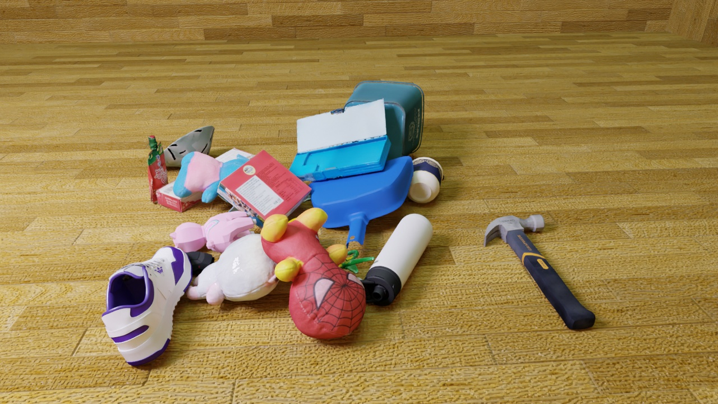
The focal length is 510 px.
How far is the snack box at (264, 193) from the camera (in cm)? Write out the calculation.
Edge pixels: (236, 168), (291, 213)
Real size ≈ 15.1 cm
Size in the image = √((291 - 236)² + (213 - 168)²) = 71 px
Depth = focal length · real size / size in the image = 510 · 15.1 / 71 = 108.5 cm
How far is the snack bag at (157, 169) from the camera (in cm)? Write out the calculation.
Edge pixels: (151, 135), (157, 203)
Real size ≈ 15.5 cm
Size in the image = √((157 - 151)² + (203 - 135)²) = 68 px
Depth = focal length · real size / size in the image = 510 · 15.5 / 68 = 116.2 cm
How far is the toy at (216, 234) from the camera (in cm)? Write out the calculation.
Edge pixels: (174, 244), (254, 224)
Real size ≈ 15.8 cm
Size in the image = √((254 - 174)² + (244 - 224)²) = 82 px
Depth = focal length · real size / size in the image = 510 · 15.8 / 82 = 98.3 cm
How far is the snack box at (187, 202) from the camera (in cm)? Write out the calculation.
Edge pixels: (161, 205), (254, 155)
Real size ≈ 25.7 cm
Size in the image = √((254 - 161)² + (205 - 155)²) = 106 px
Depth = focal length · real size / size in the image = 510 · 25.7 / 106 = 123.7 cm
